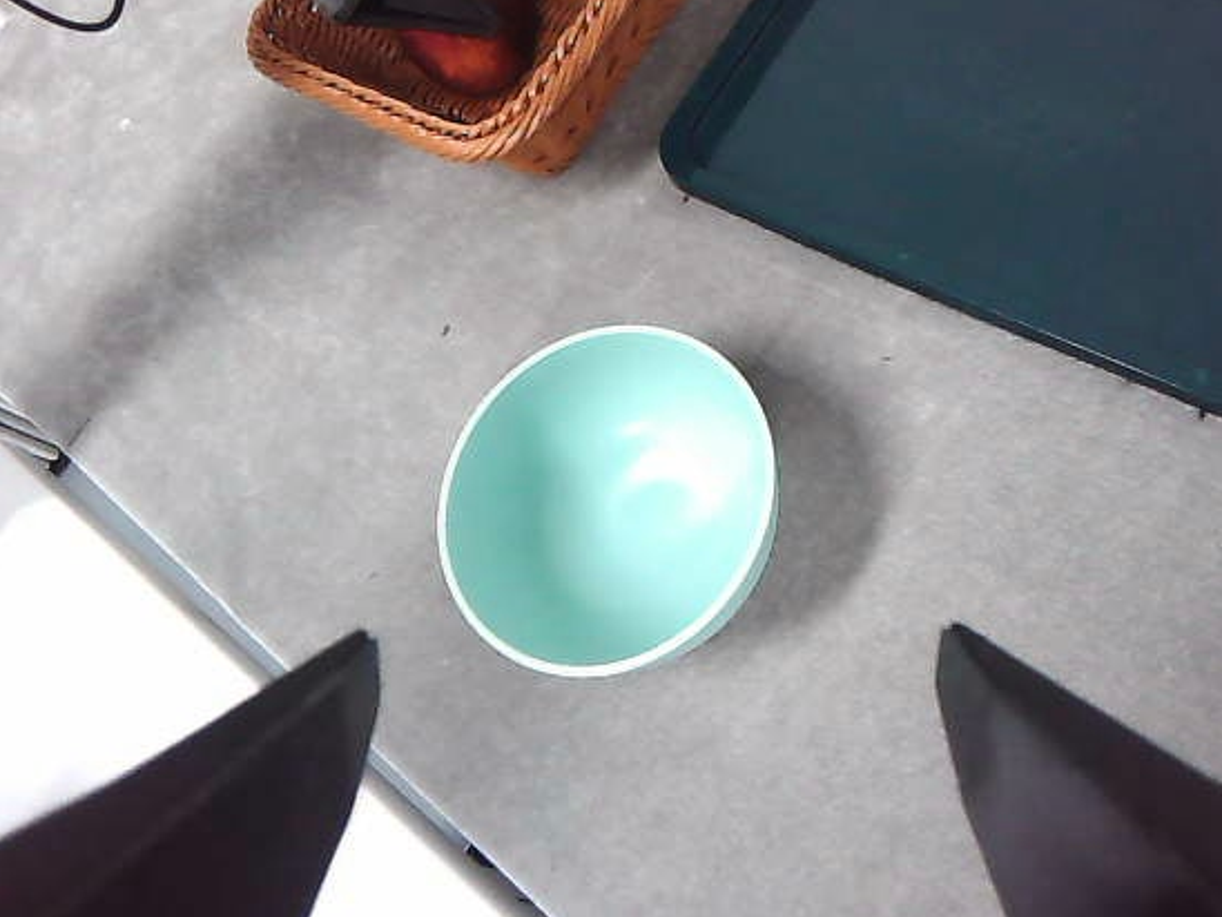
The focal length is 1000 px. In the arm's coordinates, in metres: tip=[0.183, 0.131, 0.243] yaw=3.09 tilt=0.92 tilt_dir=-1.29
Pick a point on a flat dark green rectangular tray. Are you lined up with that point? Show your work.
Flat dark green rectangular tray: at (1020, 134)
Spot straight below the gripper: (939, 831)
Error right in the image ≈ 0.062 m
Error up in the image ≈ 0.241 m
Image right, in the arm's axes = (cos(yaw), sin(yaw)) = (cos(3.09), sin(3.09)) = (-0.999, 0.052)
Image up, in the arm's axes = (-sin(yaw), cos(yaw)) = (-0.052, -0.999)
Move = error right * image right + error up * image up = 0.062 * (-0.999, 0.052) + 0.241 * (-0.052, -0.999) = (-0.074, -0.238) m
Target = tip + move = (0.183, 0.131) + (-0.074, -0.238) = (0.109, -0.107) m
Distance to move = sqrt((-0.074)^2 + (-0.238)^2) = 0.249 m
Lined up (within 0.02 m)? 0.249 >= 0.02, so no
